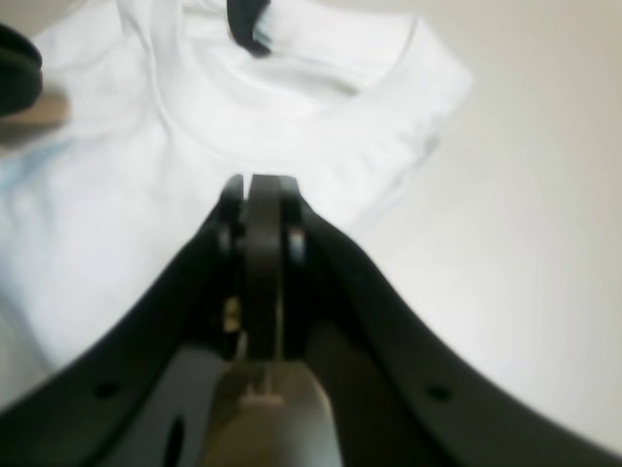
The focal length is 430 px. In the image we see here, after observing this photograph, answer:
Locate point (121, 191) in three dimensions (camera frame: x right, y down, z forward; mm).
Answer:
(-98, -21, 212)

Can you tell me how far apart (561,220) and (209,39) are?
0.614 ft

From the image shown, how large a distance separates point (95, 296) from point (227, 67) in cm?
13.2

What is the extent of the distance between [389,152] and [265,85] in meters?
0.07

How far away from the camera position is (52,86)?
0.23 m

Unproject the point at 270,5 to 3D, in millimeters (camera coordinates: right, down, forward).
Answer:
(-22, -120, 227)

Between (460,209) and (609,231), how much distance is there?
0.06m

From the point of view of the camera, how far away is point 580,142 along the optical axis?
0.20 m

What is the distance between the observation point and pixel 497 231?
0.19 meters

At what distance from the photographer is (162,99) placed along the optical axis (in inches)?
8.61

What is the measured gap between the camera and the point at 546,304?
17.8cm

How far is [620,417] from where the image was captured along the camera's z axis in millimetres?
167

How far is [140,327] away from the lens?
0.223 ft

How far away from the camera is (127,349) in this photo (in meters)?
0.06

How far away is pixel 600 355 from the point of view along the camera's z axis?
0.565 ft

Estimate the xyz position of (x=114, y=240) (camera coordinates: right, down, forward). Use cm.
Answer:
(-9.9, 0.4, 20.7)

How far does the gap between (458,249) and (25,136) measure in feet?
0.75

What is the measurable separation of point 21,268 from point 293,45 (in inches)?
7.00
